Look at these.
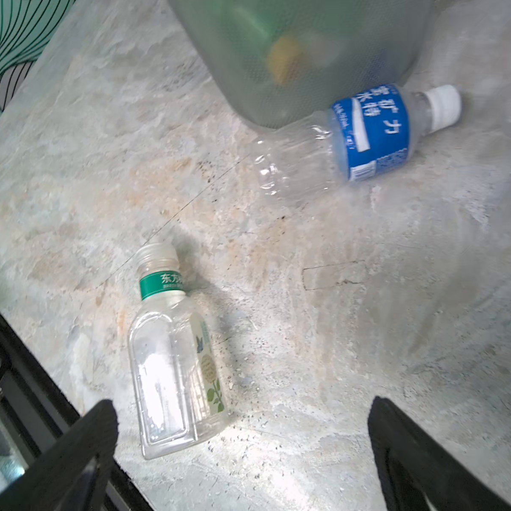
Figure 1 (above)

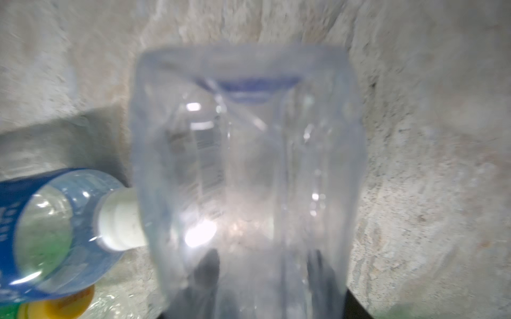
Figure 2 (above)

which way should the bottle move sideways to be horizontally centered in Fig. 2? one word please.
right
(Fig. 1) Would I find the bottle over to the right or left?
left
